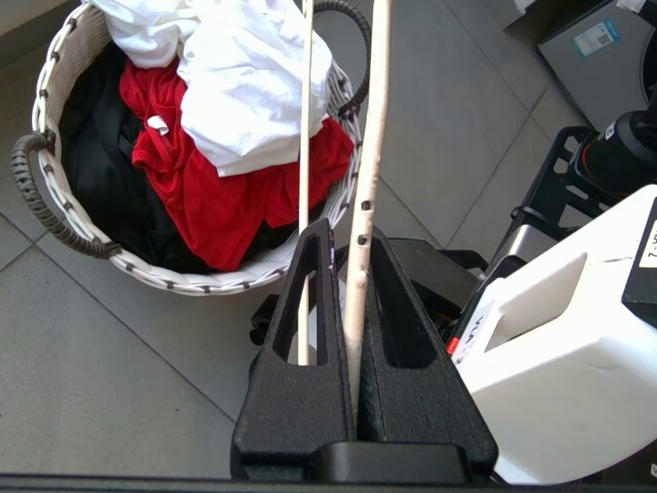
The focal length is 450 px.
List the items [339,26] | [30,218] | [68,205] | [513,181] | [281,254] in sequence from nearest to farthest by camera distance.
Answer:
1. [68,205]
2. [281,254]
3. [30,218]
4. [339,26]
5. [513,181]

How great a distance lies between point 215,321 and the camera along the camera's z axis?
82.2cm

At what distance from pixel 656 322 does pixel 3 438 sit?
0.80m

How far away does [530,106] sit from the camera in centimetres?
148.3

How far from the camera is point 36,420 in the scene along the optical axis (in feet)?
2.13

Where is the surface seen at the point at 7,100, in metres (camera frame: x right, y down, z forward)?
(-0.539, -0.244, 0.712)

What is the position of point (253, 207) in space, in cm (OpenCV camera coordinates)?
(-9.1, -4.8, 53.3)

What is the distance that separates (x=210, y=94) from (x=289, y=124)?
0.08 m

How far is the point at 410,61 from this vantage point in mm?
1235

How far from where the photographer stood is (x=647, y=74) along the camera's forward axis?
4.413ft

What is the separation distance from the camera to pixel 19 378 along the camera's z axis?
649mm

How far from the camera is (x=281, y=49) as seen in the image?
436 mm

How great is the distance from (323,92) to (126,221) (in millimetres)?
268

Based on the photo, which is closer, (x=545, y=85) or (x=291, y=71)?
(x=291, y=71)

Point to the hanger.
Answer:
(371, 137)

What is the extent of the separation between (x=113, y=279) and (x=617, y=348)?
720 mm

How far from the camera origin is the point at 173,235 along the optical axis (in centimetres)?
50.6

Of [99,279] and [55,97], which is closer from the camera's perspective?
[55,97]
